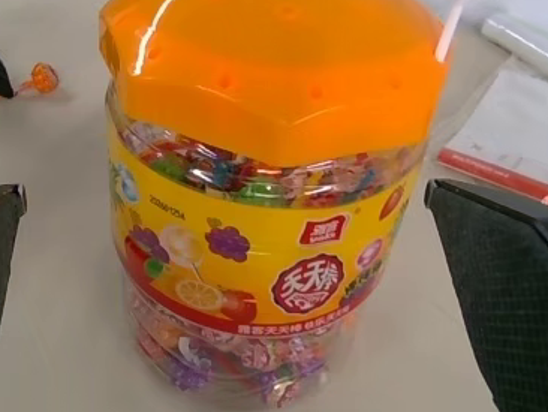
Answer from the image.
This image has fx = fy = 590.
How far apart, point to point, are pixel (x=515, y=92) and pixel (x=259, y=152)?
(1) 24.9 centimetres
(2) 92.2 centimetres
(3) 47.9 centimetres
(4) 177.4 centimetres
(3)
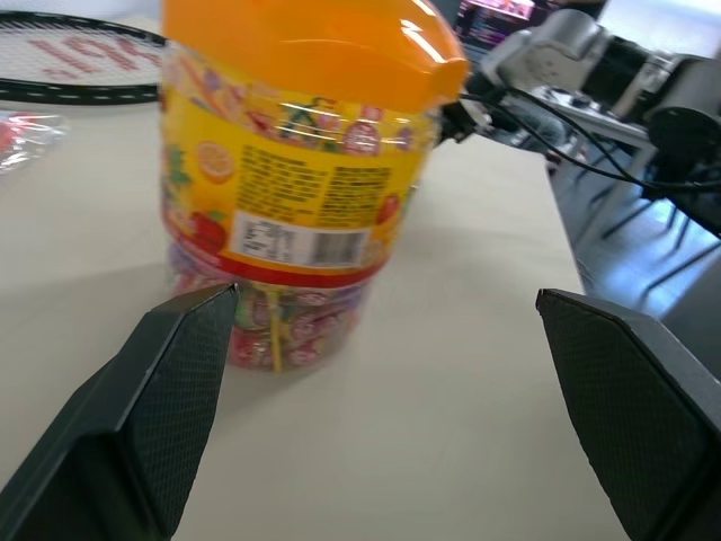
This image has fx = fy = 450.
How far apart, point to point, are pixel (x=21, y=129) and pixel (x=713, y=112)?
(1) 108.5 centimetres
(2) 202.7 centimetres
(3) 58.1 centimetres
(3)
